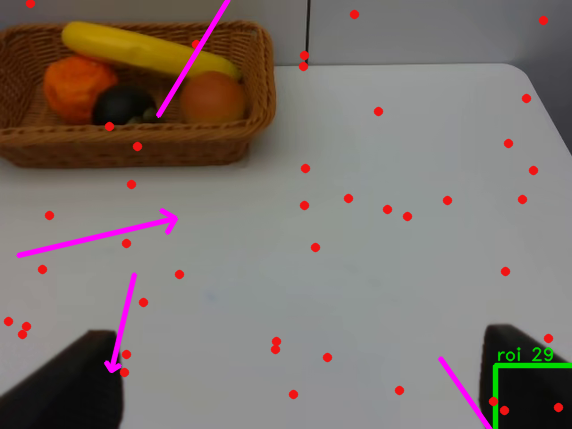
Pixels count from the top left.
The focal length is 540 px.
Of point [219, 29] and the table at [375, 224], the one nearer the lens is the table at [375, 224].
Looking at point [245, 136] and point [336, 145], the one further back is point [336, 145].
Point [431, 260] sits 468 mm from the camera.
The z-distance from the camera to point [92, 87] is 518 mm.
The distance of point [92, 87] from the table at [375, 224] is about 298 mm.
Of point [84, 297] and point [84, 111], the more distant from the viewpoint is point [84, 111].
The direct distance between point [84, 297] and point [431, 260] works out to 292 mm.
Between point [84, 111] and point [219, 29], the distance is 178 mm.
